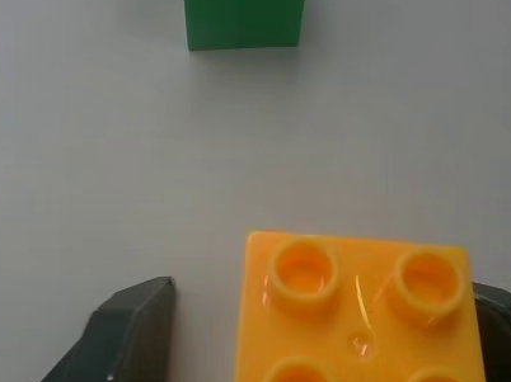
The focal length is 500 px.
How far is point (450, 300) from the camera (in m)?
0.074
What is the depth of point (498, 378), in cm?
7.6
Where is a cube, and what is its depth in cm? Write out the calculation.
Pixel: (360, 357)
Opposite edges: (236, 354), (483, 372)
Size in the image = sqrt((483 - 236)^2 + (372 - 354)^2) = 248 px
Actual size ≈ 3.5 cm
Depth = focal length * actual size / size in the image = 500 * 3.5 / 248 = 7.1 cm
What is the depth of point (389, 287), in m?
0.076
